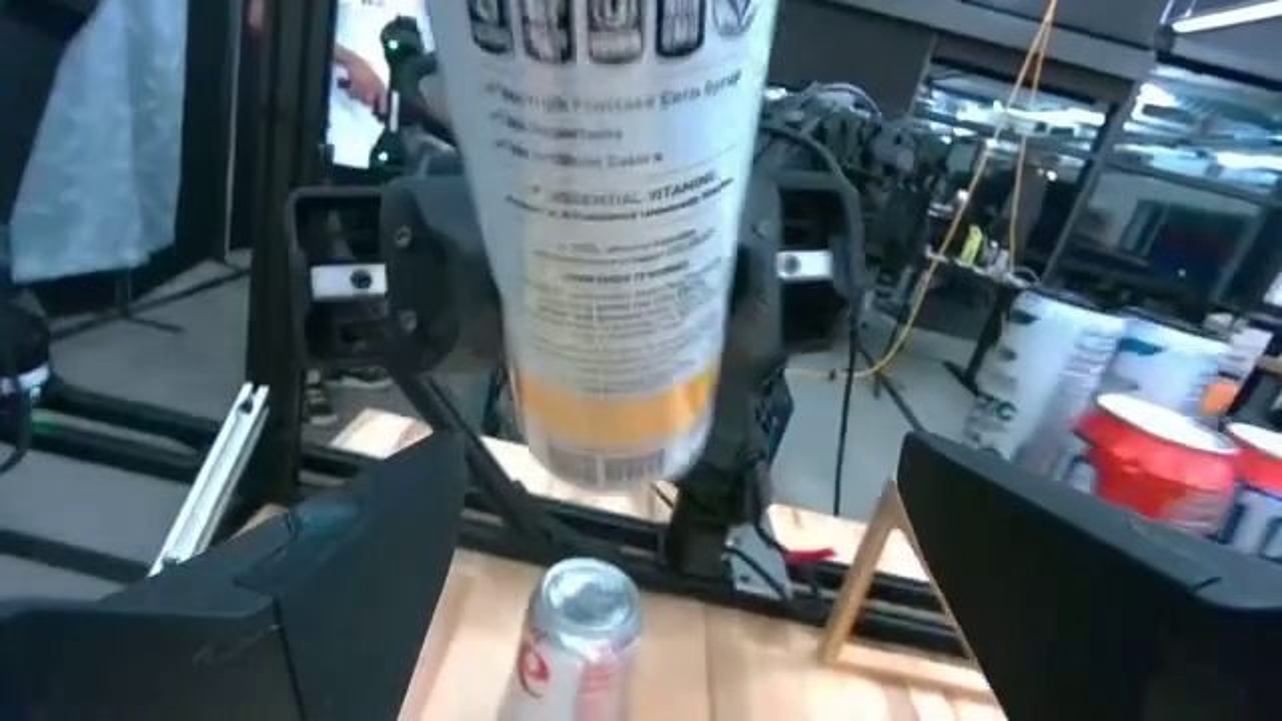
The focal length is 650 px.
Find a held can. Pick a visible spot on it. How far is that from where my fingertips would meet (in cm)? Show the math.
Where the fingertips would meet: pixel (700, 466), depth: about 10.9 cm
Held can: pixel (583, 621), depth: about 33.5 cm
Forward = object depth - fingertip depth = 33.5 - 10.9 = 22.6 cm
Right of the fingertips: about -3.8 cm
Down from the fingertips: about 11.9 cm
Total distance = sqrt(forward^2 + right^2 + down^2) = sqrt(22.6^2 + (-3.8)^2 + 11.9^2) = 25.8 cm
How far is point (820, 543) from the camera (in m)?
0.664
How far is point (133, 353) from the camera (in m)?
2.409
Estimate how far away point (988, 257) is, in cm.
374.8
